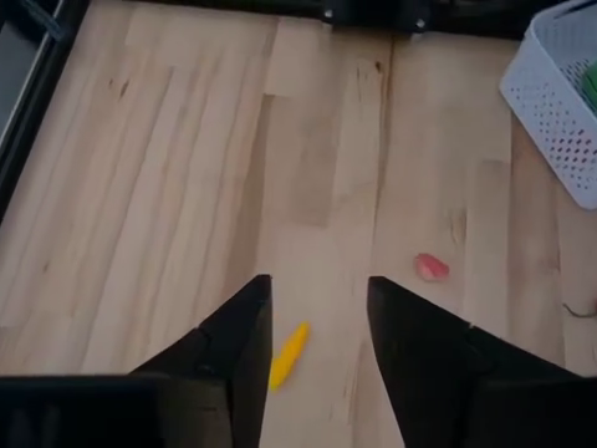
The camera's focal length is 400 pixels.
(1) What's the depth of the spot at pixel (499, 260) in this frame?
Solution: Looks like 407 mm.
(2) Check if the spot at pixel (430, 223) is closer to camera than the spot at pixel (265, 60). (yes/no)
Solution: yes
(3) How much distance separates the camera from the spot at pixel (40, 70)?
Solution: It's 463 mm away.
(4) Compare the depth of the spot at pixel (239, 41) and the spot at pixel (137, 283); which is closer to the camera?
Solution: The spot at pixel (137, 283), it seems.
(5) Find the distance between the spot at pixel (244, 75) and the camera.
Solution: It's 480 mm away.
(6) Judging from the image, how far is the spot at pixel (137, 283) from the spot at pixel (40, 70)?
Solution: approx 289 mm
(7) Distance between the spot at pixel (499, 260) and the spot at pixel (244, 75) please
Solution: Best guess: 348 mm.
